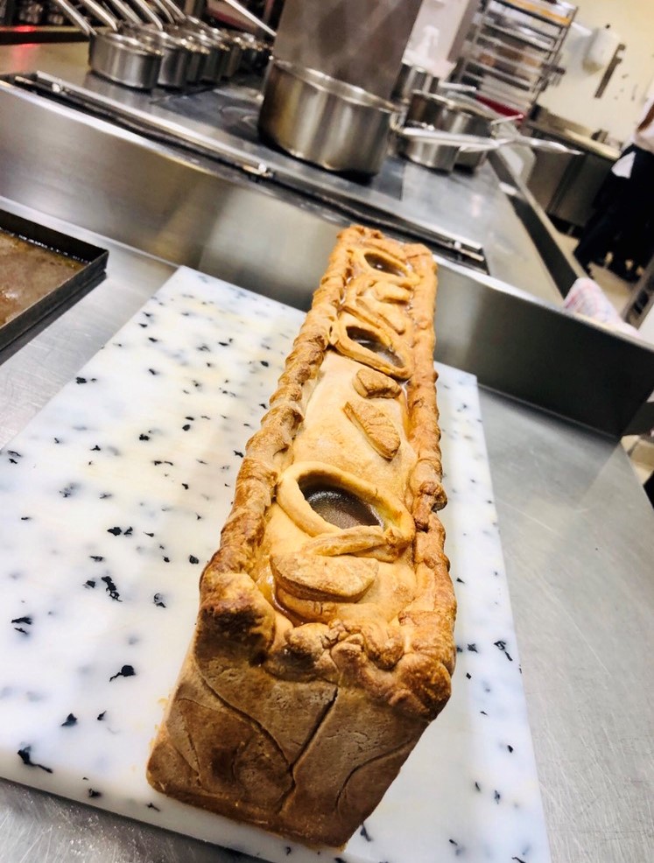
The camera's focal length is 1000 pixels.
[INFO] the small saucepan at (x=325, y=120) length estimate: 0.23 m
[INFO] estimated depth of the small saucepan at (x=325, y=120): 1.70 m
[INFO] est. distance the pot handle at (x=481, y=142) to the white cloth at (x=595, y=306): 0.37 m
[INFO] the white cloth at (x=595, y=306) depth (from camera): 1.73 m
